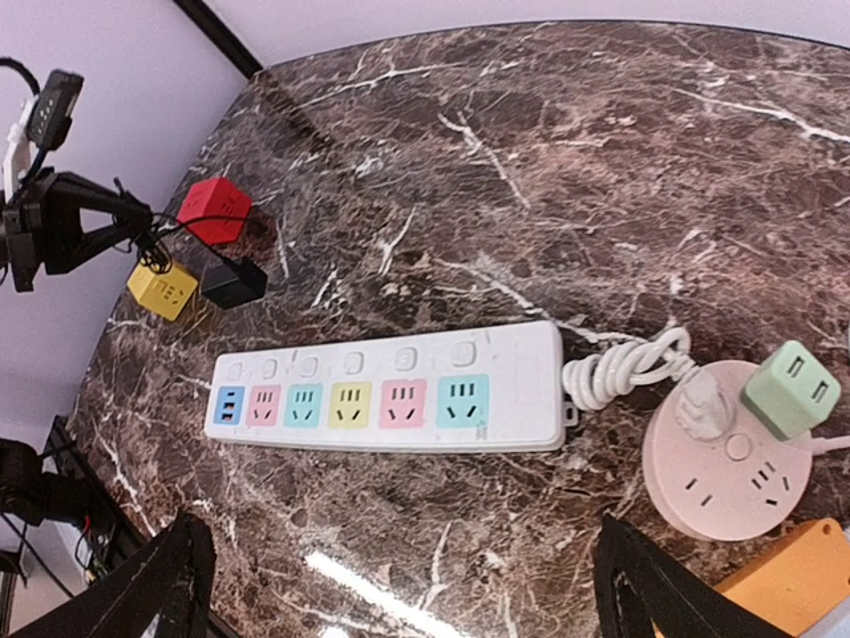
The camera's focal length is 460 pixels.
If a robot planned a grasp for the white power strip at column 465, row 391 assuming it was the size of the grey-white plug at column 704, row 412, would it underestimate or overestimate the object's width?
Underestimate
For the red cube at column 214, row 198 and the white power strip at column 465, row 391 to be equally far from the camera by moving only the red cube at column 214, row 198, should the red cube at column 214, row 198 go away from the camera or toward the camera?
Toward the camera
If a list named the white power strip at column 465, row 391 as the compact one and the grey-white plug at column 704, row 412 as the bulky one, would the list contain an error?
Yes
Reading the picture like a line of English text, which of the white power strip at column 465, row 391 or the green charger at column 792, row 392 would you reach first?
The white power strip
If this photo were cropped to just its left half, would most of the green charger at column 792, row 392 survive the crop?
No
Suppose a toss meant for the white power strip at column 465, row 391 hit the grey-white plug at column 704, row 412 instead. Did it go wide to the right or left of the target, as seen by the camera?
Right
